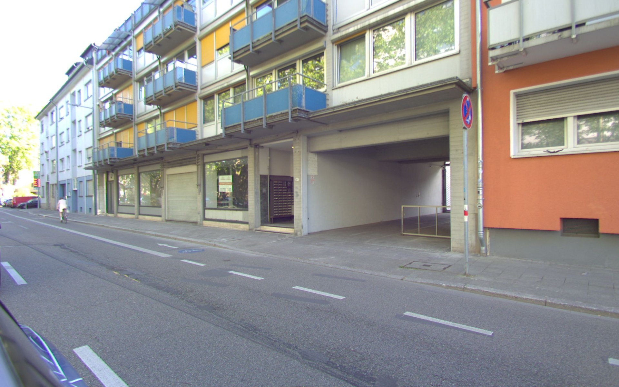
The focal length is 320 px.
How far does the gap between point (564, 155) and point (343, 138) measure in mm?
5778

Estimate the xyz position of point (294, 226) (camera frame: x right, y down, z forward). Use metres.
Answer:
(-0.38, 1.27, 12.21)

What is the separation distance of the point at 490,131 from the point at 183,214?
14.4 meters

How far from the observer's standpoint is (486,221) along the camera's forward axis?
696 centimetres

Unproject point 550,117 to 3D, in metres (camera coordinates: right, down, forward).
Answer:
(4.98, -1.47, 6.53)

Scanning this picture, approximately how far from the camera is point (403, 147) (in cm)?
1388

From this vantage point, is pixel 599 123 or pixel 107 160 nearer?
pixel 599 123

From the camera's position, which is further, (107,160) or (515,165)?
(107,160)

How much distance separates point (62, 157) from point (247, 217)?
3306cm

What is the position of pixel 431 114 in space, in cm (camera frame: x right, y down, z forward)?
(333, -200, 848)

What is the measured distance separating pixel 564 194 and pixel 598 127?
137cm

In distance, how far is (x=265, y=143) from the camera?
12.5 m

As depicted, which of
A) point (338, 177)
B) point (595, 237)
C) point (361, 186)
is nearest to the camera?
point (595, 237)

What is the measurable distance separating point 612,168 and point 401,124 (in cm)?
454

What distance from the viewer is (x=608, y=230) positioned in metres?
5.65

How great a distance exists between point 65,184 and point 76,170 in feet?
15.3

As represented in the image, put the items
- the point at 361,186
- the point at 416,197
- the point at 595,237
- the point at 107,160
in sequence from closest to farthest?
the point at 595,237 → the point at 361,186 → the point at 416,197 → the point at 107,160

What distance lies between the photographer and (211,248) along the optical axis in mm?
10125

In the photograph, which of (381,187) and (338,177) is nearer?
(338,177)

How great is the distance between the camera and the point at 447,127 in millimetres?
8187

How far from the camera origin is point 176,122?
17.3 m

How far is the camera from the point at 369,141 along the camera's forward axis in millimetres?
9704

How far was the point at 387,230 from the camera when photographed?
11752mm
